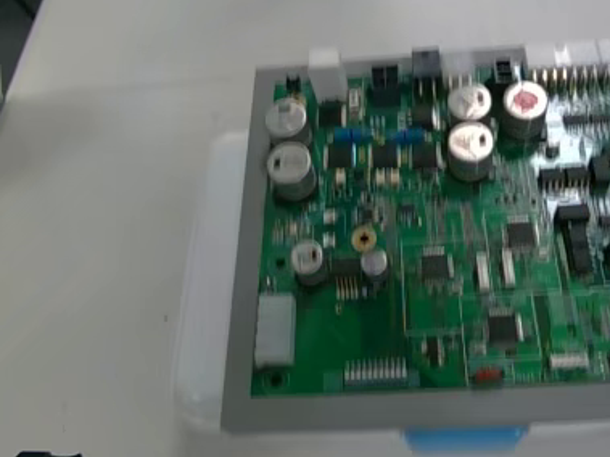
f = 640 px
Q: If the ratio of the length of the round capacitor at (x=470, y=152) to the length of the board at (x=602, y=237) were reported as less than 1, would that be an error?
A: No.
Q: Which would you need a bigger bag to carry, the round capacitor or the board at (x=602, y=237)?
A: The board.
